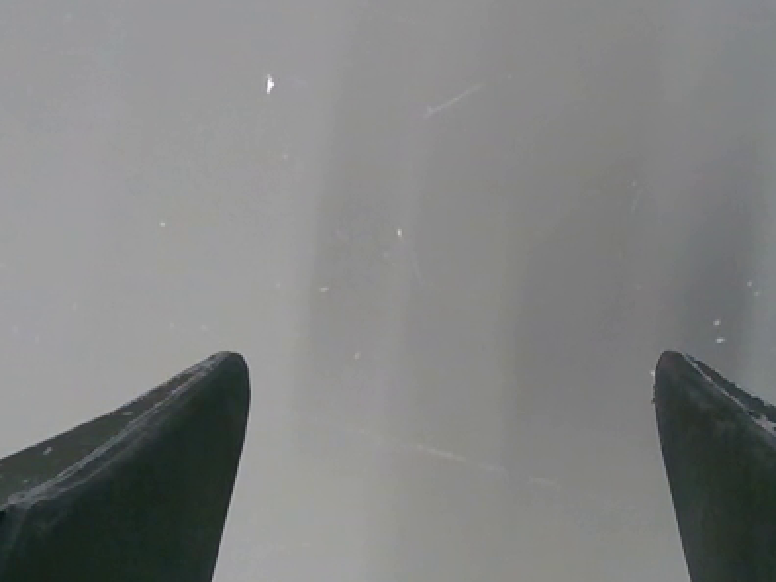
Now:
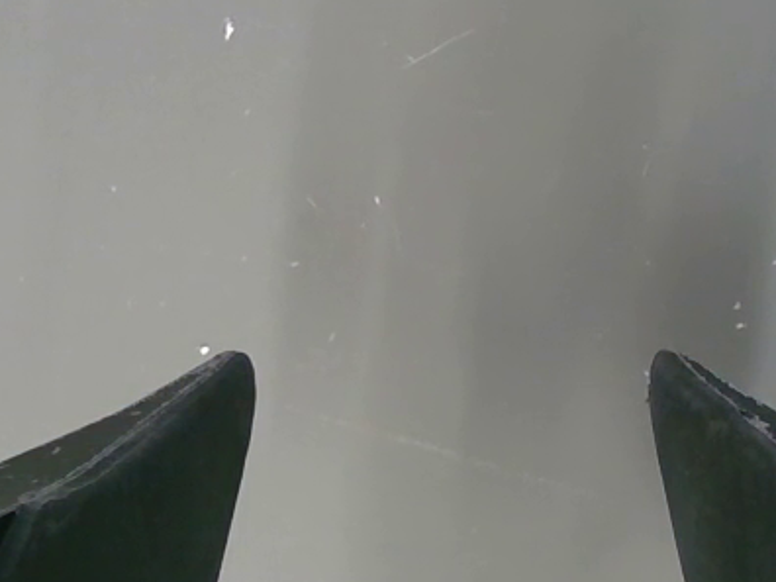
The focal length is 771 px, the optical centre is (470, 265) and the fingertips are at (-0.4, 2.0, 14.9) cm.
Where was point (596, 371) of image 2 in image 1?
[598, 383]
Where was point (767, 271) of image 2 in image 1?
[743, 292]
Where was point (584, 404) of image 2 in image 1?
[589, 413]
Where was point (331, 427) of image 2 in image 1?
[353, 438]
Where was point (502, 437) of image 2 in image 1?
[515, 445]
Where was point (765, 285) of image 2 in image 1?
[743, 304]
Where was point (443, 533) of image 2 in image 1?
[459, 537]
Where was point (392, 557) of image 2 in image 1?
[409, 560]
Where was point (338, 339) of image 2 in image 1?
[362, 357]
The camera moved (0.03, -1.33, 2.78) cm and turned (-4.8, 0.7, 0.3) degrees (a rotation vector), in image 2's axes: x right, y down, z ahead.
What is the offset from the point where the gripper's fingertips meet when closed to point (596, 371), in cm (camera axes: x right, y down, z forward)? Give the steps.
Match in image 1: (598, 383)
Lens distortion: small
With the camera's turn undone = (598, 383) rotated by (4.8, -0.7, -0.3) degrees = (588, 317)
Disparity in y = 317 - 371 = -54 px
Pixels from centre = 317 - 265 = 52 px
Depth = (focal length * move down - pixels from centre * move ahead) / disparity = (771 * (-1.33) - 52 * 2.78) / (-54) = (-1025.43 - 144.56) / (-54) = -1169.99 / (-54) = 21.7 cm
Right of the camera = (x - centre x) * depth / focal length = (596 - 470) * 21.7 / 771 = 3.5 cm
Down from the camera = (y - centre y) * depth / focal length = (371 - 265) * 21.7 / 771 = 3.0 cm
Offset = (right, down, depth) - fingertips = (3.5, 3.0, 21.7) - (-0.4, 2.0, 14.9) = (3.9, 1.0, 6.8) cm
Between the fingers? no
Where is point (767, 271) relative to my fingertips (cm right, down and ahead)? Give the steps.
Match in image 1: (743, 292)
Lens distortion: small
With the camera's turn undone = (743, 292) rotated by (4.8, -0.7, -0.3) degrees = (733, 226)
Disparity in y = 226 - 271 = -45 px
Pixels from centre = 226 - 265 = -39 px
Depth = (focal length * move down - pixels from centre * move ahead) / disparity = (771 * (-1.33) - (-39) * 2.78) / (-45) = (-1025.43 - (-108.42)) / (-45) = -917.01 / (-45) = 20.4 cm
Right of the camera = (x - centre x) * depth / focal length = (767 - 470) * 20.4 / 771 = 7.9 cm
Down from the camera = (y - centre y) * depth / focal length = (271 - 265) * 20.4 / 771 = 0.2 cm
Offset = (right, down, depth) - fingertips = (7.9, 0.2, 20.4) - (-0.4, 2.0, 14.9) = (8.3, -1.8, 5.5) cm
Between the fingers? no
